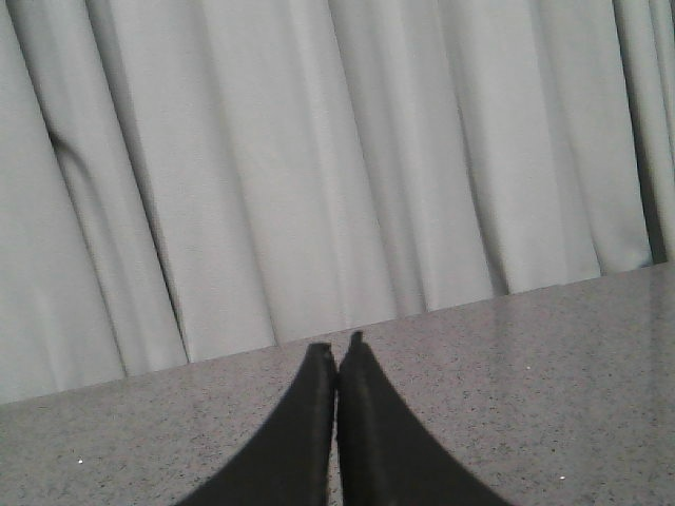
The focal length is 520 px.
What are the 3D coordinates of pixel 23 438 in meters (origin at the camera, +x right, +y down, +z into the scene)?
(-0.303, 0.198, 0.505)

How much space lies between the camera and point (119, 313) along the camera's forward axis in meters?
0.606

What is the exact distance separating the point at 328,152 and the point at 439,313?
0.805ft

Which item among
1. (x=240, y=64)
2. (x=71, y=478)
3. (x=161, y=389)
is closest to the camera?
(x=71, y=478)

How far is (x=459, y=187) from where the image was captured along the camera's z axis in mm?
658

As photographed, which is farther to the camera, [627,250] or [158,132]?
[627,250]

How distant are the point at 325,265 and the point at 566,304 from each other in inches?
11.52

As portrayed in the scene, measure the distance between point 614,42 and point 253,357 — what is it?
0.617m

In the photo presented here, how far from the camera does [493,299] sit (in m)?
0.676

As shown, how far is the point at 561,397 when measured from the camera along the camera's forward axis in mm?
427

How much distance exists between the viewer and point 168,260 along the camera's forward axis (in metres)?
0.603

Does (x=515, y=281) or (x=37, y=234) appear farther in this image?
(x=515, y=281)

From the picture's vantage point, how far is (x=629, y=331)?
1.735 feet

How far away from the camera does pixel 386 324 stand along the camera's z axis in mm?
647

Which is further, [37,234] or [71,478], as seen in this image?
[37,234]

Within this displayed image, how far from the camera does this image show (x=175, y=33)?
0.565 metres

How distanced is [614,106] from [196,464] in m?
0.668

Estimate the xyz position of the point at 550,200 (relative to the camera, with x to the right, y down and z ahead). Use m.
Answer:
(0.271, -0.040, 0.670)

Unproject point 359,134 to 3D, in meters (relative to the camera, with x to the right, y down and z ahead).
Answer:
(0.026, -0.122, 0.649)

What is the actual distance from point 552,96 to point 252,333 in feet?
1.544

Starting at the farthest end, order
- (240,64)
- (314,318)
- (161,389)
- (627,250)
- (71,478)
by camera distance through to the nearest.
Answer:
1. (627,250)
2. (314,318)
3. (240,64)
4. (161,389)
5. (71,478)

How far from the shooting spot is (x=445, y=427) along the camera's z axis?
411mm

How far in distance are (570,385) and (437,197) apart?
27.4cm
